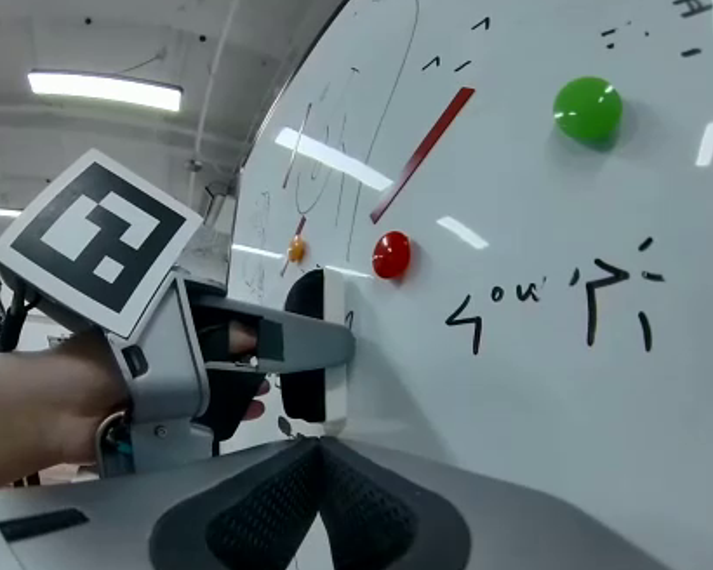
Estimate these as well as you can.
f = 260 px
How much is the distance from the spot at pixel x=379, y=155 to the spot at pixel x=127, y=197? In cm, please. 17.1 cm
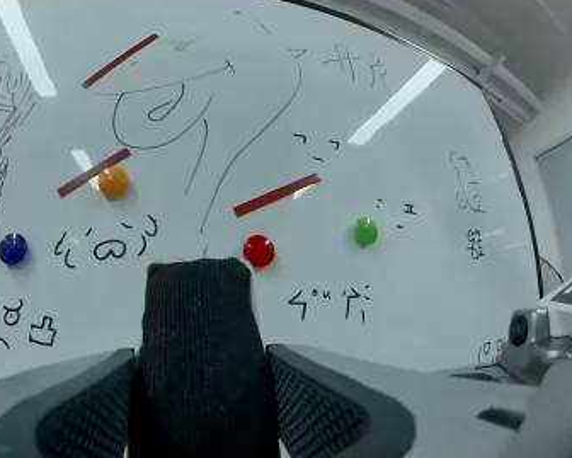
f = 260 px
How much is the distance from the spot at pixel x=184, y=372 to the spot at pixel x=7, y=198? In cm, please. 24.2 cm
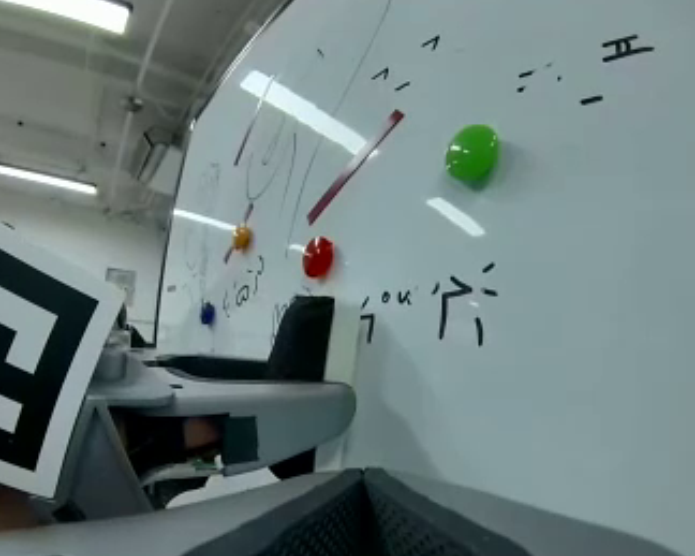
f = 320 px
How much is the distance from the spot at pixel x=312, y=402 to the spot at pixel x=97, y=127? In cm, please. 411.0 cm
